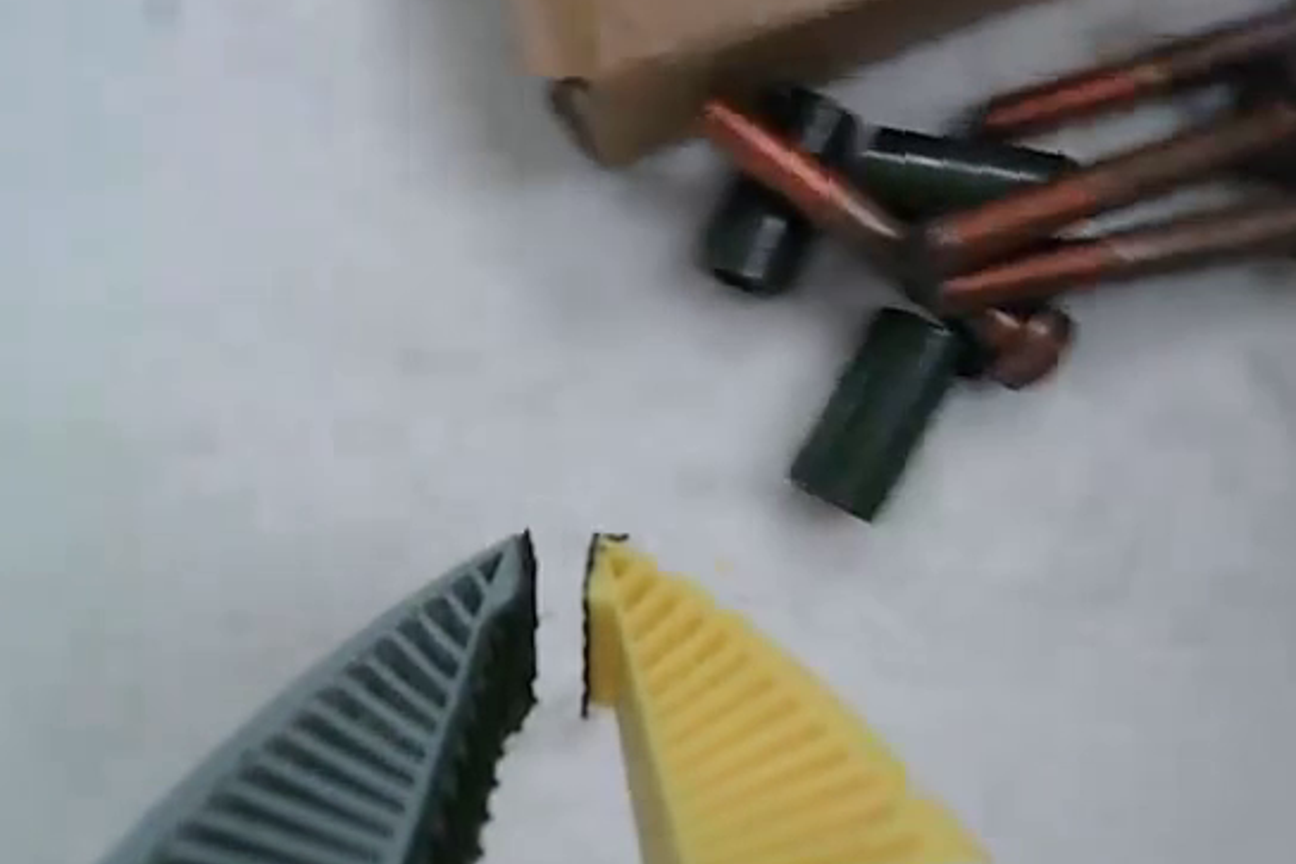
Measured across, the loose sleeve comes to 0.7 inches.
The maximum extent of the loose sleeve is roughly 1.6 inches.
